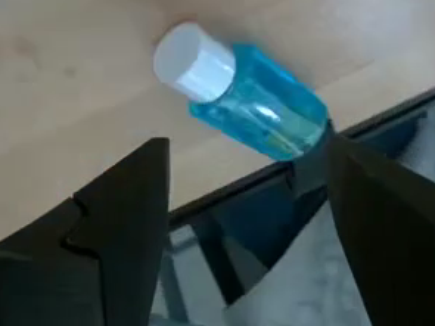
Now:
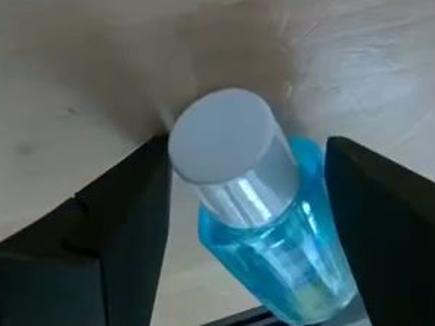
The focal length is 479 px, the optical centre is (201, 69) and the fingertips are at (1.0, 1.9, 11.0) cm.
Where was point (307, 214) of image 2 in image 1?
[252, 84]
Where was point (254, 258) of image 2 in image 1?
[230, 115]
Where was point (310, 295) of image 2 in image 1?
[278, 139]
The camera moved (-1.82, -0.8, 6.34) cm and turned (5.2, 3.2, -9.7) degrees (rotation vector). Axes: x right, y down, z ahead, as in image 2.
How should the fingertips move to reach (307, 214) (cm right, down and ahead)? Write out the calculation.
In image 1: (252, 84)
Lens distortion: small
With the camera's turn undone = (252, 84) rotated by (-5.2, -3.2, 9.7) degrees = (219, 134)
Parallax in x = 219 - 307 = -88 px
Pixels from centre = 219 - 201 = 18 px
Depth = (focal length × move right - pixels from centre × move ahead) / parallax = (479 × (-1.82) - 18 × 6.34) / (-88) = (-871.78 - 114.12) / (-88) = -985.9 / (-88) = 11.2 cm
Right of the camera = (x - centre x) × depth / focal length = (307 - 201) × 11.2 / 479 = 2.5 cm
Down from the camera = (y - centre y) × depth / focal length = (214 - 69) × 11.2 / 479 = 3.4 cm
From the fingertips = (right, down, depth) - fingertips = (2.5, 3.4, 11.2) - (1.0, 1.9, 11.0) = (1.5, 1.5, 0.2) cm
If I closed now, would that point be between the fingertips? maybe
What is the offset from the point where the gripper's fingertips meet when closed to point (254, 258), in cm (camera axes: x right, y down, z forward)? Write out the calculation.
In image 1: (230, 115)
Lens distortion: small
With the camera's turn undone = (230, 115) rotated by (-5.2, -3.2, 9.7) degrees = (192, 161)
Parallax in y = 161 - 258 = -97 px
Pixels from centre = 161 - 69 = 92 px
Depth = (focal length × move down - pixels from centre × move ahead) / parallax = (479 × (-0.8) - 92 × 6.34) / (-97) = (-383.2 - 583.28) / (-97) = -966.48 / (-97) = 10.0 cm
Right of the camera = (x - centre x) × depth / focal length = (254 - 201) × 10.0 / 479 = 1.1 cm
Down from the camera = (y - centre y) × depth / focal length = (258 - 69) × 10.0 / 479 = 3.9 cm
From the fingertips = (right, down, depth) - fingertips = (1.1, 3.9, 10.0) - (1.0, 1.9, 11.0) = (0.1, 2.0, -1.0) cm
If I closed now, would that point be between the fingertips? maybe
